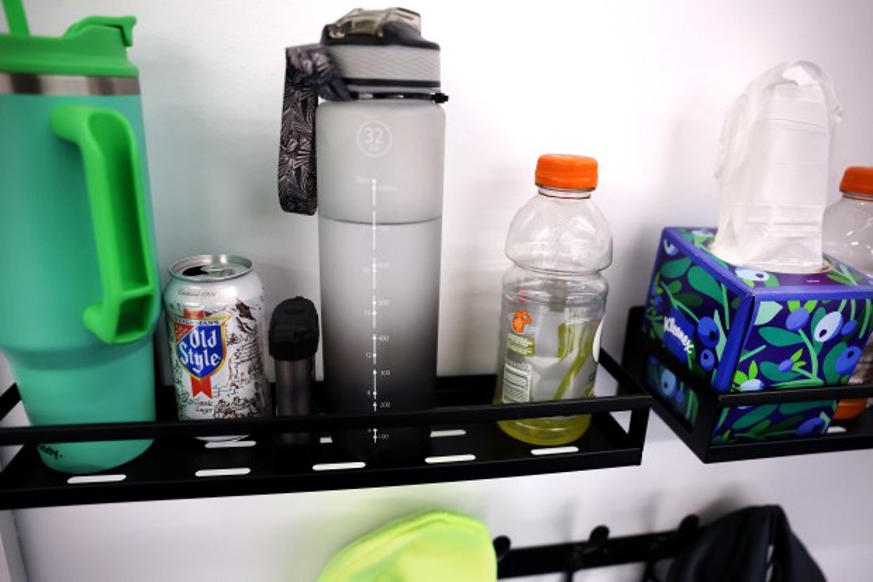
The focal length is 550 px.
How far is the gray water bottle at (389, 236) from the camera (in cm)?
41.9
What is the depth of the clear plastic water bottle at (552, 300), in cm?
51.3
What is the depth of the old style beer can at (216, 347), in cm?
43.8
